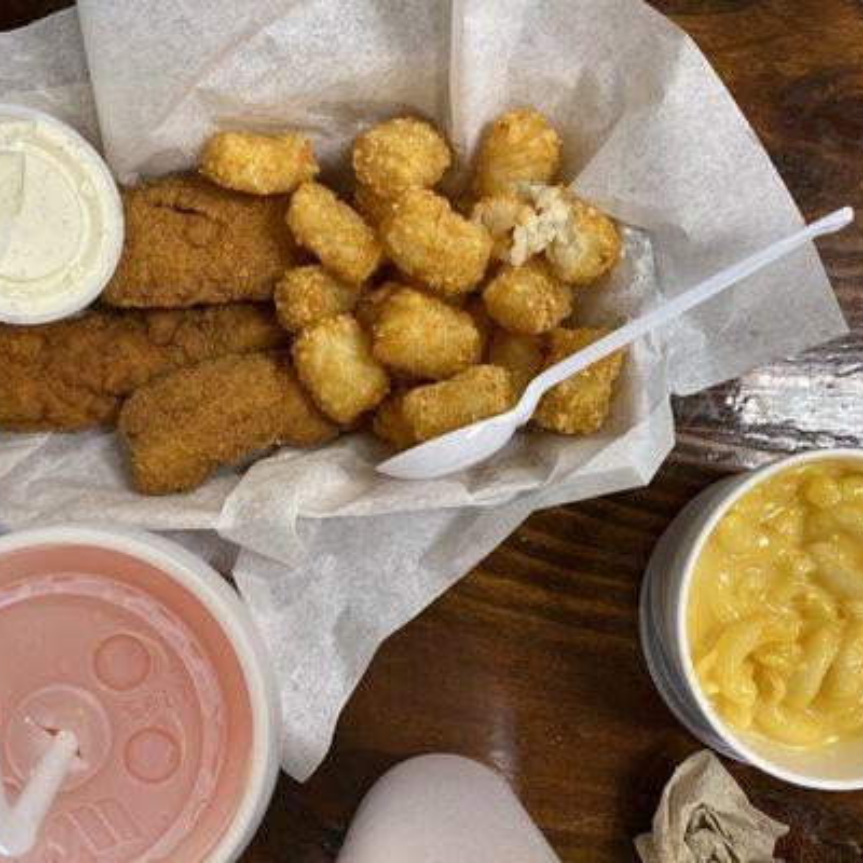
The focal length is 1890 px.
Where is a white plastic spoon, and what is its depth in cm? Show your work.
Position in the image: (518, 415)
Edges: (389, 475), (851, 208)
Span in pixels = √((851 − 389)² + (475 − 208)²) = 534 px
Actual span ≈ 14.2 cm
Distance = focal length × actual span ÷ span in pixels = 1890 × 14.2 ÷ 534 = 50.3 cm
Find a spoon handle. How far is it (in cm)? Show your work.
Position in the image: (678, 307)
Edges: (518, 406), (851, 208)
Span in pixels = √((851 − 518)² + (406 − 208)²) = 387 px
Actual span ≈ 10.1 cm
Distance = focal length × actual span ÷ span in pixels = 1890 × 10.1 ÷ 387 = 49.3 cm
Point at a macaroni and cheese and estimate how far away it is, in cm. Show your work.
Position in the image: (812, 605)
Edges: (766, 736), (859, 473)
Span in pixels = √((859 − 766)² + (736 − 473)²) = 279 px
Actual span ≈ 7.7 cm
Distance = focal length × actual span ÷ span in pixels = 1890 × 7.7 ÷ 279 = 52.2 cm
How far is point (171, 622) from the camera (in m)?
0.510
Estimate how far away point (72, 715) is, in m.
0.506
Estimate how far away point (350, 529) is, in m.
0.526
